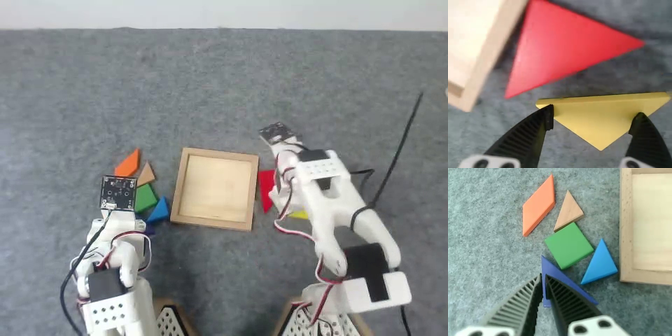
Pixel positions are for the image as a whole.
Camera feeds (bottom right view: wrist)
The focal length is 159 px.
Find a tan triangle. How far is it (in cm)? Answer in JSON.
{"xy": [568, 211], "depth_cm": 16.2}
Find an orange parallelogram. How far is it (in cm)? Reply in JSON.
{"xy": [538, 204], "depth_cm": 17.2}
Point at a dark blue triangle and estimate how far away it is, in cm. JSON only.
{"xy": [556, 273], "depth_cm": 13.7}
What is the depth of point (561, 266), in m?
0.146
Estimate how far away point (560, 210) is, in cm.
16.5
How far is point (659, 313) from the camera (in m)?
0.136
